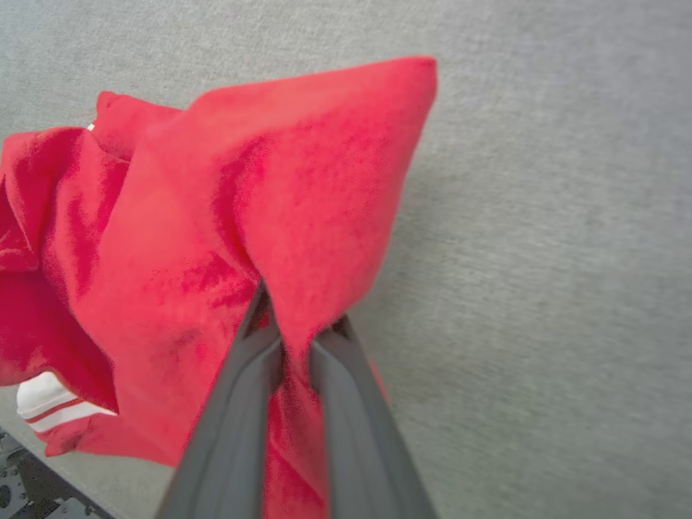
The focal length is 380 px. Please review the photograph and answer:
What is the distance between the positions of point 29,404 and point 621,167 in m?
0.27

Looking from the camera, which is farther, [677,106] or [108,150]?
[108,150]

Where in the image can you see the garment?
[199,232]

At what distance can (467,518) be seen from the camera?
142 millimetres

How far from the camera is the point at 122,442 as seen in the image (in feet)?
0.54

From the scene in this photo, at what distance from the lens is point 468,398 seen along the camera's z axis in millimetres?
148

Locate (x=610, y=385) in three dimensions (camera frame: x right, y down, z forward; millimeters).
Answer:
(91, 44, 142)

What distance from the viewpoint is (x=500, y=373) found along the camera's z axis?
0.486ft

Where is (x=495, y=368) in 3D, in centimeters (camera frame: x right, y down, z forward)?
(5.4, 4.0, 14.9)

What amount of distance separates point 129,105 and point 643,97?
240 mm

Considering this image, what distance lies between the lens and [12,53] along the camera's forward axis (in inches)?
9.91

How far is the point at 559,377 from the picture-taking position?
0.14m

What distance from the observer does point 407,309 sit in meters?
0.16

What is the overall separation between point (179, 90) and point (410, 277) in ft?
0.55

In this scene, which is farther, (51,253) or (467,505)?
(51,253)

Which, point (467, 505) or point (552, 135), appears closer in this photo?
point (467, 505)

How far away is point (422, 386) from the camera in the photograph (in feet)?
0.50

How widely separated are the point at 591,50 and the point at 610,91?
0.02m
